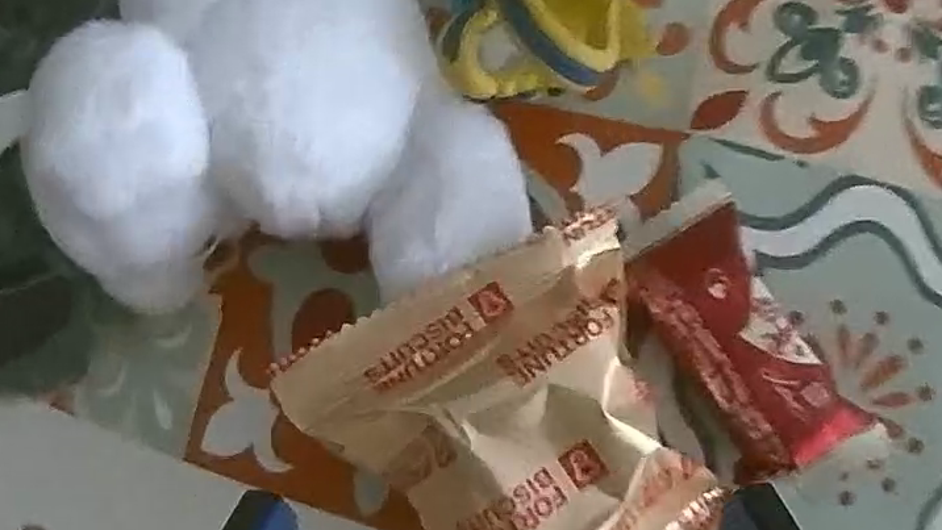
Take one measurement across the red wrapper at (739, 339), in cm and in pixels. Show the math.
Physical size ≈ 2.2 cm
Endpoints: (685, 371), (786, 312)
Apparent size = √((786 - 685)² + (371 - 312)²) = 117 px
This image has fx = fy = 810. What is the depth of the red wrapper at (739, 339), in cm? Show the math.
Distance from the camera = focal length · physical size / apparent size = 810 · 2.2 / 117 = 15.2 cm
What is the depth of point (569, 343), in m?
0.130
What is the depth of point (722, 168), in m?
0.171
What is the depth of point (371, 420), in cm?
13.4
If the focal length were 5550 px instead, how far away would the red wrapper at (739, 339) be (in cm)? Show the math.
Distance from the camera = focal length · physical size / apparent size = 5550 · 2.2 / 117 = 104.4 cm
